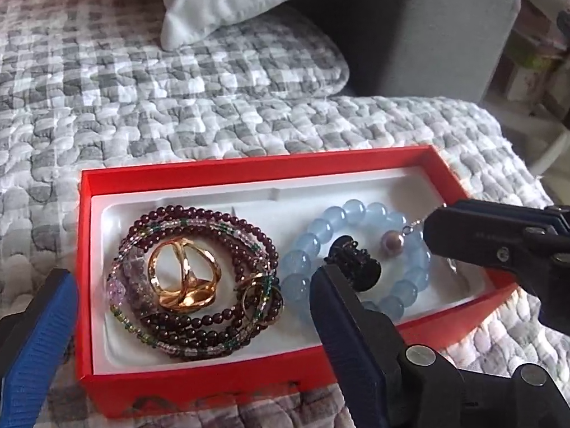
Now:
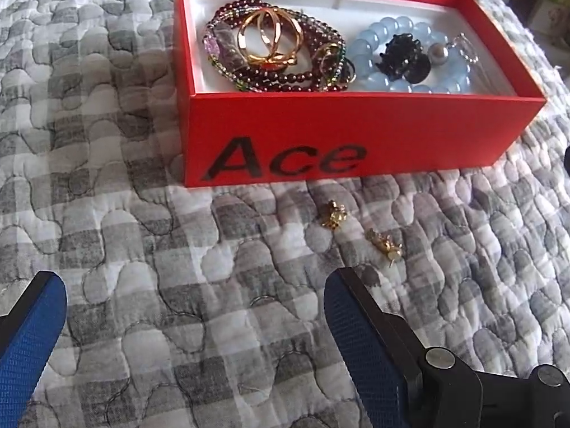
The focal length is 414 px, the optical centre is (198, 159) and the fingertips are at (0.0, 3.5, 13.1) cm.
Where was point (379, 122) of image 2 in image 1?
[308, 364]
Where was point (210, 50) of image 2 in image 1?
[113, 296]
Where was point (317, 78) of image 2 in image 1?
[238, 318]
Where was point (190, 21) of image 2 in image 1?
[97, 247]
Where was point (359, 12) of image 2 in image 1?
[302, 199]
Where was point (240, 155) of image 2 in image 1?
[155, 404]
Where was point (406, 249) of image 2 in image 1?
out of view
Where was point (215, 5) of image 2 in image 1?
[130, 215]
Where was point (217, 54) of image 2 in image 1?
[121, 300]
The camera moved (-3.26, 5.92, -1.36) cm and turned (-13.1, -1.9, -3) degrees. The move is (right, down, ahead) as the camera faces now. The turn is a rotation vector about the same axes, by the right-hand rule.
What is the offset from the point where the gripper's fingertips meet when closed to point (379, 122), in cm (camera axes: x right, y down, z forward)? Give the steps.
Same point in image 1: (308, 364)
Lens distortion: too large to triangulate
Estimated depth ~ 15.6 cm
Right of the camera ~ 7.3 cm
Down from the camera ~ -1.5 cm
From the fingertips = (right, down, depth) - fingertips = (7.3, -1.5, 15.6) - (0.0, 3.5, 13.1) = (7.3, -5.0, 2.5) cm
If I closed now, would that point be between the fingertips? no
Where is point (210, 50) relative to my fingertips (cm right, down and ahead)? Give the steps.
Same point in image 1: (113, 296)
Lens distortion: small
With the camera's turn undone = (113, 296) rotated by (13.1, 1.9, 3) degrees = (127, 192)
Shift in y = 192 - 50 = 142 px
Pixels from centre = 192 - 159 = 33 px
Depth = (focal length * move down - pixels from centre * move ahead) / shift = (414 * 5.92 - 33 * (-1.36)) / 142 = (2450.88 - (-44.88)) / 142 = 2495.76 / 142 = 17.6 cm
Right of the camera = (x - centre x) * depth / focal length = (210 - 198) * 17.6 / 414 = 0.5 cm
Down from the camera = (y - centre y) * depth / focal length = (50 - 159) * 17.6 / 414 = -4.6 cm
From the fingertips = (right, down, depth) - fingertips = (0.5, -4.6, 17.6) - (0.0, 3.5, 13.1) = (0.5, -8.1, 4.5) cm
If I closed now, would that point be between the fingertips? no
